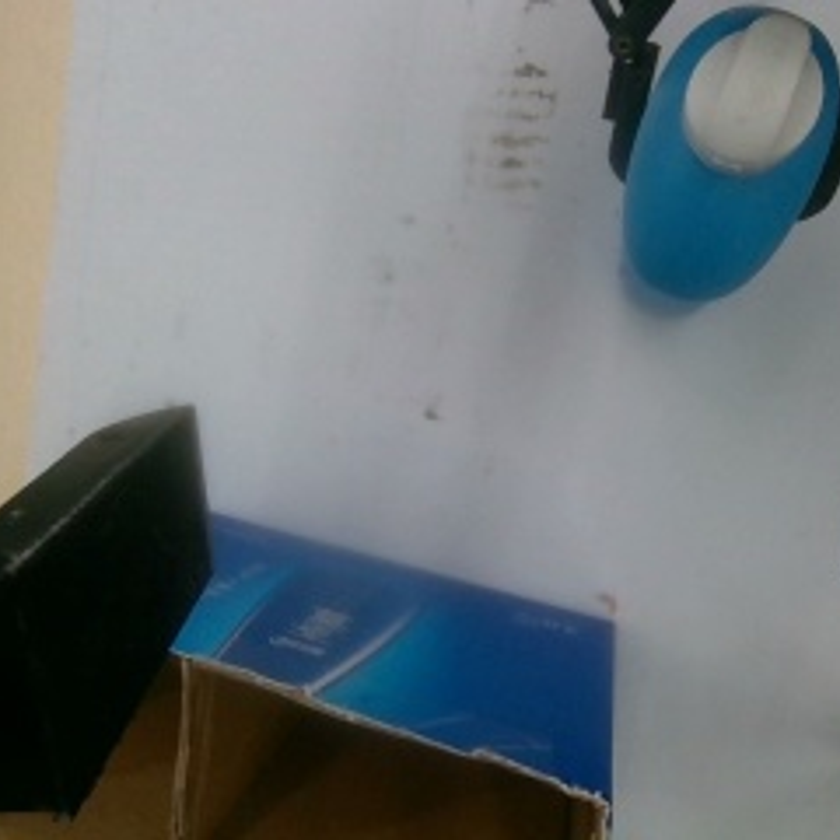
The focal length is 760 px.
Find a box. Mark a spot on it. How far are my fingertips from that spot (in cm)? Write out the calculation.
Where the fingertips would meet: pixel (516, 470), depth ~ 11.4 cm
Box: pixel (397, 691), depth ~ 27.8 cm
Ahead = object depth - fingertip depth = 27.8 - 11.4 = 16.4 cm
Right of the fingertips ~ -3.0 cm
Down from the fingertips ~ 9.2 cm
Straight-line distance = sqrt(ahead**2 + right**2 + down**2) = sqrt(16.4**2 + (-3.0)**2 + 9.2**2) = 19.0 cm
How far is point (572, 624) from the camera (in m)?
0.381
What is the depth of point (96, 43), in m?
0.425
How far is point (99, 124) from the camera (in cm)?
42.9
